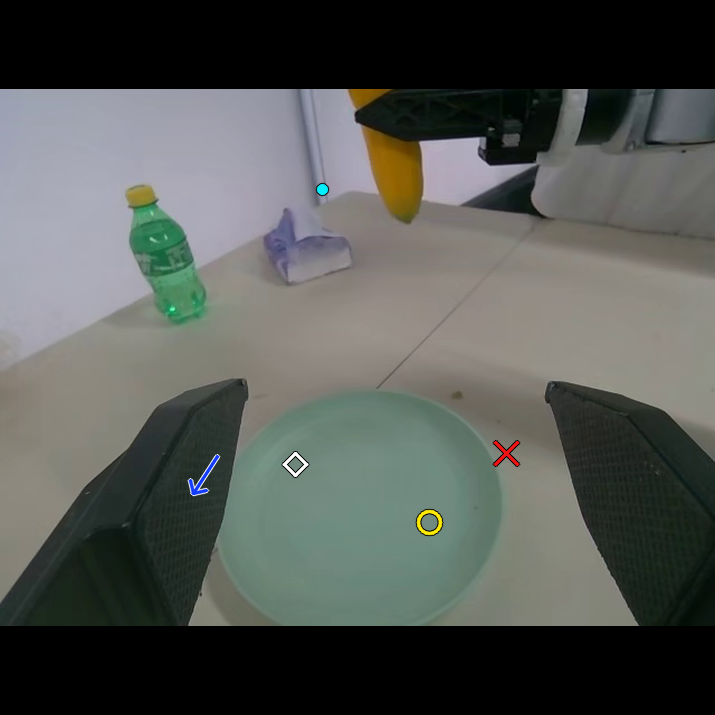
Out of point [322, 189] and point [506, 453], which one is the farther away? point [322, 189]
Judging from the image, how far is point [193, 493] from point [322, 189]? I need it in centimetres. 110.4 centimeters
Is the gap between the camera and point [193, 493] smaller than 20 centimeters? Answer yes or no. yes
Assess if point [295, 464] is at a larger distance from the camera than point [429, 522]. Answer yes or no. yes
